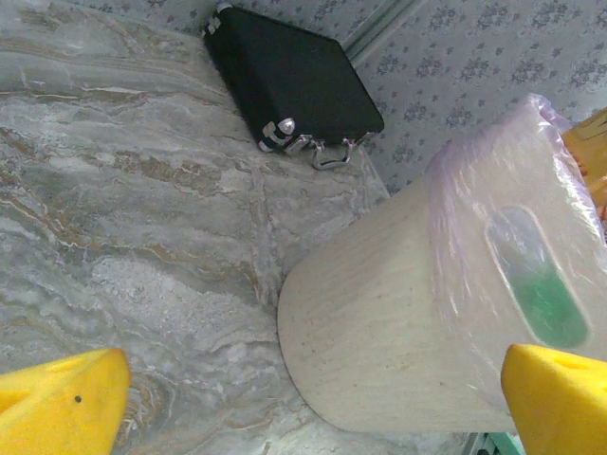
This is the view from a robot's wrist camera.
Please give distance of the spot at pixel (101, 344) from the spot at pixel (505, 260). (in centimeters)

29.8 cm.

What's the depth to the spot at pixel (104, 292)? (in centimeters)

30.3 cm.

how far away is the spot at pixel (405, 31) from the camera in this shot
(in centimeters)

73.0 cm.

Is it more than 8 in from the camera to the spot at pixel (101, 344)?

Yep.

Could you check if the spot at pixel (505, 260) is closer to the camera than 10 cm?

Nope.

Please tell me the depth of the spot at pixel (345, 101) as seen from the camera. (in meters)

0.618 m.

